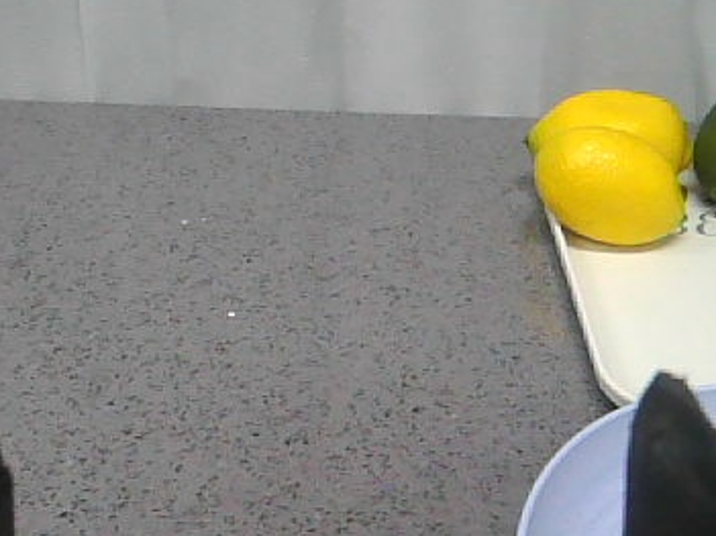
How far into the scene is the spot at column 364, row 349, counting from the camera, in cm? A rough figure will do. I'd say 46 cm.
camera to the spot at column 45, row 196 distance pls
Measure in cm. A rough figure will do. Maybe 59 cm.
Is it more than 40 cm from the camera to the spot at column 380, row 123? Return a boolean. True
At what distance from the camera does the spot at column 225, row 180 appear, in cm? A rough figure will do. Looks like 62 cm.
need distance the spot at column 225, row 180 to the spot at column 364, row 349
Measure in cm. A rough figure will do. Estimated: 20 cm.
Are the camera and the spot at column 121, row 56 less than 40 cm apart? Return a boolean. False
